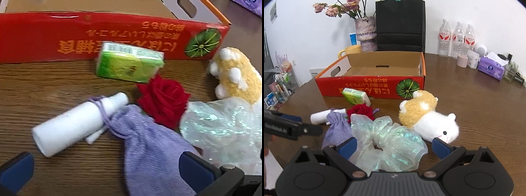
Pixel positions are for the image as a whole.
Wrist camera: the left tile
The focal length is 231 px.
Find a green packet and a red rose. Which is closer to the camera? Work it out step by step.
Green packet: pixel (128, 65), depth ~ 24.2 cm
Red rose: pixel (163, 100), depth ~ 21.9 cm
Comparison: 21.9 < 24.2
Closer to the camera: red rose
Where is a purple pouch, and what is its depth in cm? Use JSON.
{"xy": [152, 167], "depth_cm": 18.7}
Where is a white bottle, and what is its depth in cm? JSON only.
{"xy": [75, 126], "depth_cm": 19.3}
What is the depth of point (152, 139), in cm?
19.5
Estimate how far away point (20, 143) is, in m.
0.20
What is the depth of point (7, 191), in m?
0.07
